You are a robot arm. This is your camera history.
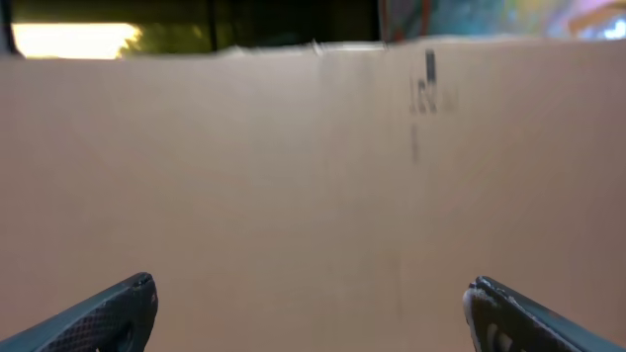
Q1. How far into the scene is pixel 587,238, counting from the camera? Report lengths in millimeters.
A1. 787 millimetres

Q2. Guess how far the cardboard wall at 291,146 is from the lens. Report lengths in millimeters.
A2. 635 millimetres

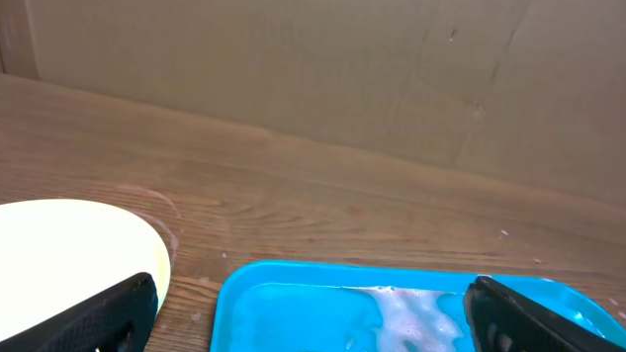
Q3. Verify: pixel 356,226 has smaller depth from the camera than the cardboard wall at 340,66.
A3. yep

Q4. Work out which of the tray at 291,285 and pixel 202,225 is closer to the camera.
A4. the tray at 291,285

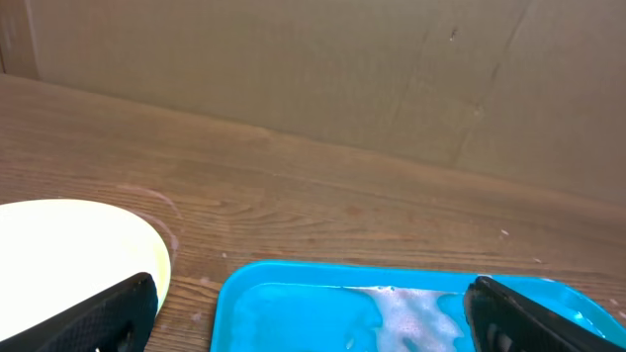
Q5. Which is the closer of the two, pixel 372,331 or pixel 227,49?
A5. pixel 372,331

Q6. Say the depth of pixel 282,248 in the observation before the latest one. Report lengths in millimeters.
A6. 347 millimetres

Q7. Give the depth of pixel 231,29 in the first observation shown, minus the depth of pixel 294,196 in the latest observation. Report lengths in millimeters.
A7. 1814 millimetres

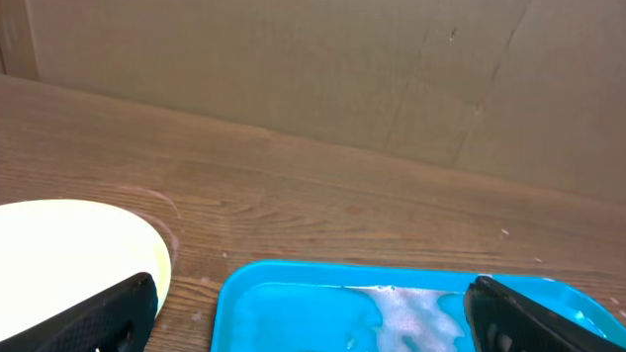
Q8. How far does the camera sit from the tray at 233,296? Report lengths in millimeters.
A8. 272 millimetres

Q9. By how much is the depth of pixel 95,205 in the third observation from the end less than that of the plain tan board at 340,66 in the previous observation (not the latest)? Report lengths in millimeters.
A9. 276 millimetres

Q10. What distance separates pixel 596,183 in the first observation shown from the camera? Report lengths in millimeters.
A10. 775 millimetres

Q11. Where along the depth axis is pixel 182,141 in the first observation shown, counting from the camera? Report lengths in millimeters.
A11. 596 millimetres

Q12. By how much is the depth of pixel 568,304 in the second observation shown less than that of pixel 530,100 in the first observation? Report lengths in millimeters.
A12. 362 millimetres

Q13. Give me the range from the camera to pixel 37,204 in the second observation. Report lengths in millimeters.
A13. 278 millimetres

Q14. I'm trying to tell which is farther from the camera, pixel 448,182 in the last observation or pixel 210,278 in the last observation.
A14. pixel 448,182 in the last observation

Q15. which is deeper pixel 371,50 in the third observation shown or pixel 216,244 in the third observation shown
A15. pixel 371,50 in the third observation shown

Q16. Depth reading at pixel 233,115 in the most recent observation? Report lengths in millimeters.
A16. 614 millimetres

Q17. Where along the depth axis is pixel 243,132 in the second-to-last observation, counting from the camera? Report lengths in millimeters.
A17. 580 millimetres

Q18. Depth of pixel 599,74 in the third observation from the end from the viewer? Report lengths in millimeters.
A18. 566 millimetres

